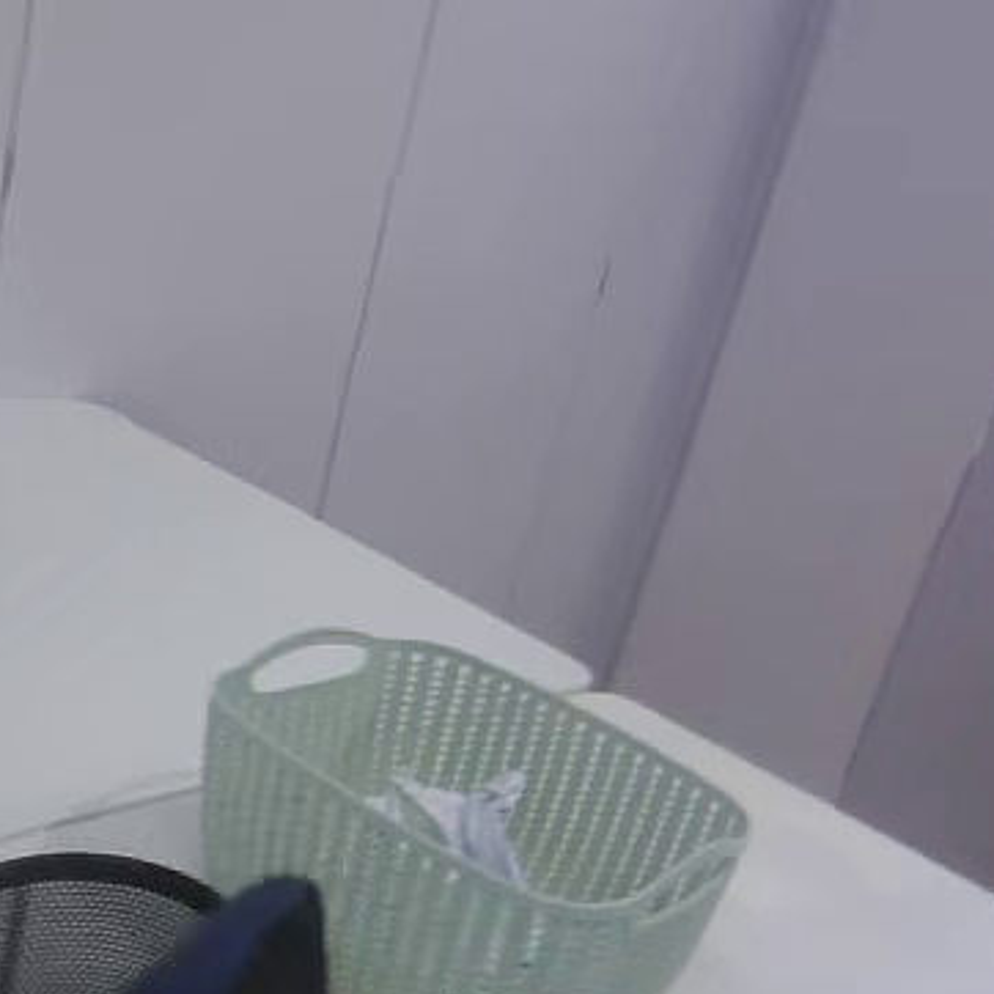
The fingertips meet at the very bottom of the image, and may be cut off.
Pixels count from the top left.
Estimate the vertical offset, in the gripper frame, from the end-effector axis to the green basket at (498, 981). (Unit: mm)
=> down: 218
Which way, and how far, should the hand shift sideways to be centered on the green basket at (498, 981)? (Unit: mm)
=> left: 61
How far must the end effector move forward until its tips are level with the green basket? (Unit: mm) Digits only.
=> 295
